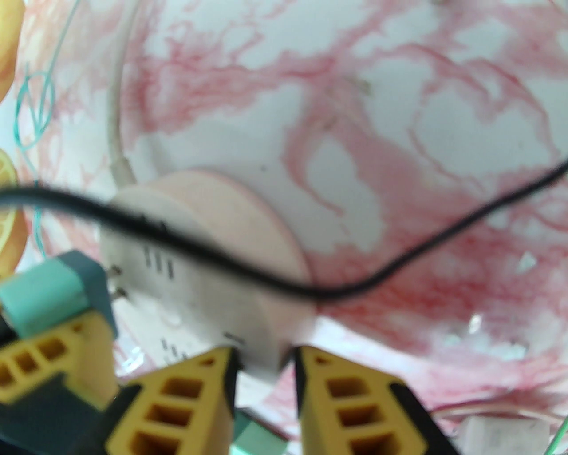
Find a socket. Give the pixel, then the depth in centimetres.

(248, 230), 9 centimeters

